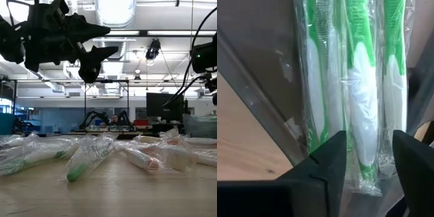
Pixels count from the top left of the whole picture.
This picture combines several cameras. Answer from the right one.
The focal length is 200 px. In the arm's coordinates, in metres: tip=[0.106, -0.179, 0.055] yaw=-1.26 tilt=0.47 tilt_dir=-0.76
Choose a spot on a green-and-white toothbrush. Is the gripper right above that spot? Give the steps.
Green-and-white toothbrush: pixel (361, 103)
Where the gripper would land: (374, 140)
Offset right in the image ≈ -0.011 m
Offset up in the image ≈ 0.021 m
Image right, in the arm's axes = (cos(yaw), sin(yaw)) = (cos(-1.26), sin(-1.26)) = (0.306, -0.952)
Image up, in the arm's axes = (-sin(yaw), cos(yaw)) = (0.952, 0.306)
Move = offset right × image right + offset up × image up = -0.011 × (0.306, -0.952) + 0.021 × (0.952, 0.306) = (0.017, 0.017) m
Goal = tip + move = (0.106, -0.179) + (0.017, 0.017) = (0.123, -0.162) m
Length of the move = √(0.017² + 0.017²) = 0.024 m
Lined up (within 0.02 m)? 0.024 ≥ 0.02, so no
